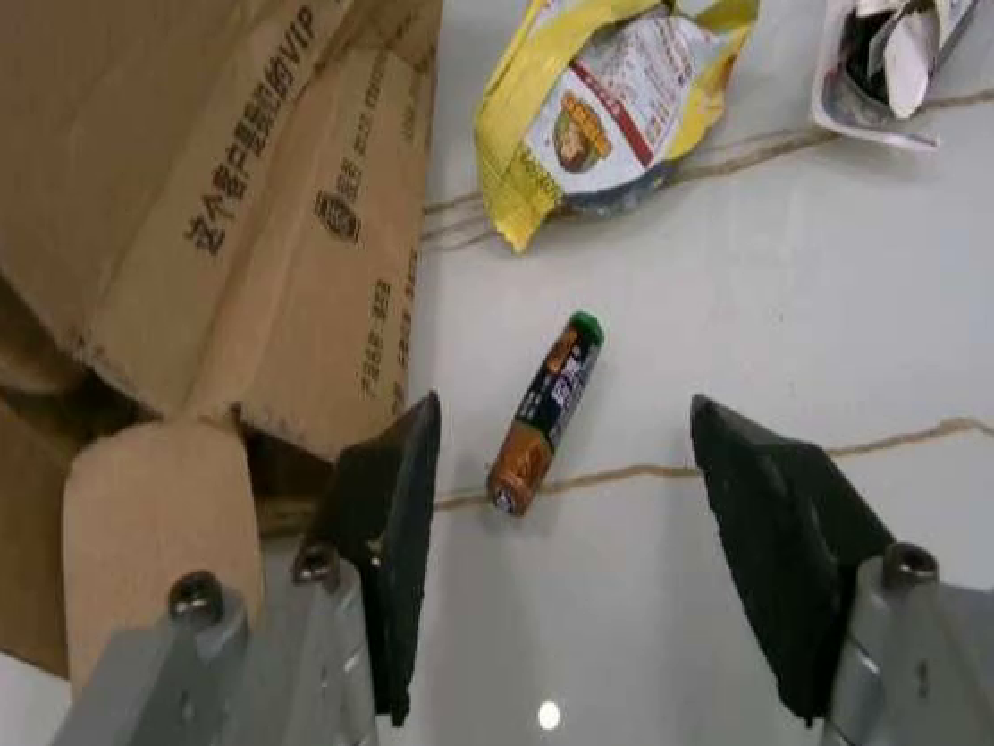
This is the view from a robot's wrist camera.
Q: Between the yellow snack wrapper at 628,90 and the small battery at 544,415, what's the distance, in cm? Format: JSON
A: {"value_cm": 8.4}
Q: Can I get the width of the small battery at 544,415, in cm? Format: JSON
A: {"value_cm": 1.1}
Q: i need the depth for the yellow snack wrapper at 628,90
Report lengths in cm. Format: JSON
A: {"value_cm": 16.6}
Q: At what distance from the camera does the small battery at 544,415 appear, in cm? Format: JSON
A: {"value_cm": 13.0}
